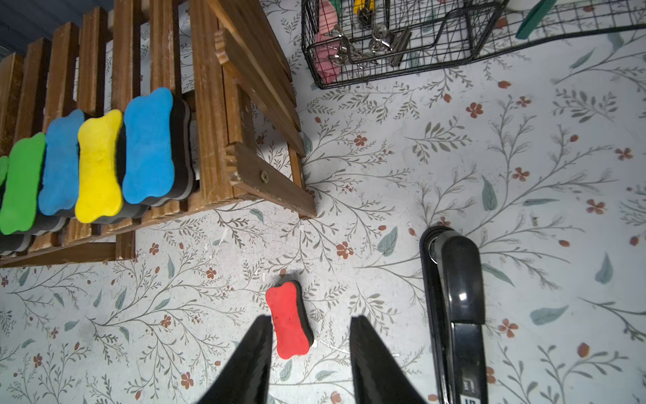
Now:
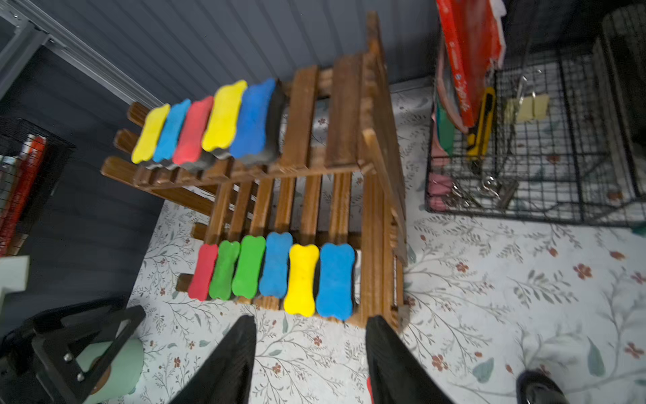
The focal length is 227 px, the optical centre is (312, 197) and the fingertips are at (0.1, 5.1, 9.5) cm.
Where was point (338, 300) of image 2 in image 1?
[154, 169]
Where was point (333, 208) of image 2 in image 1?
[152, 62]
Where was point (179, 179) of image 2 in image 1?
out of view
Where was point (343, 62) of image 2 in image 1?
out of view
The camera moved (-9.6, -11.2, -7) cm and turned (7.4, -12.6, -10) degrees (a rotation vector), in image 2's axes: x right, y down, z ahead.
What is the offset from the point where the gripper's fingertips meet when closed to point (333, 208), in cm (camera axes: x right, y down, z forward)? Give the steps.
Match in image 1: (152, 62)
Lens distortion: small
Without the rotation = (152, 62) rotated by (-7.4, 12.6, 10) degrees = (243, 93)
Parallax in y = 93 − 208 = -115 px
Pixels from centre = 93 − 197 = -104 px
Depth = (focal length × move down − pixels from centre × move ahead) / parallax = (227 × (-11.2) − (-104) × (-7)) / (-115) = (-2542.4 − 728) / (-115) = -3270.4 / (-115) = 28.4 cm
Right of the camera ≈ 2.6 cm
Down from the camera ≈ 1.2 cm
From the fingertips = (right, down, depth) − fingertips = (2.6, 1.2, 28.4) − (0.1, 5.1, 9.5) = (2.5, -3.9, 18.9) cm
If I closed now, would that point be between the fingertips? no
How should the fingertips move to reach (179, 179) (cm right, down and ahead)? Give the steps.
Match in image 1: out of view, so can't triangulate
Estimated depth ≈ 24.8 cm
Right of the camera ≈ -14.5 cm
Down from the camera ≈ -1.8 cm
From the fingertips = (right, down, depth) − fingertips = (-14.5, -1.8, 24.8) − (0.1, 5.1, 9.5) = (-14.6, -6.9, 15.3) cm
If I closed now, would that point be between the fingertips? no
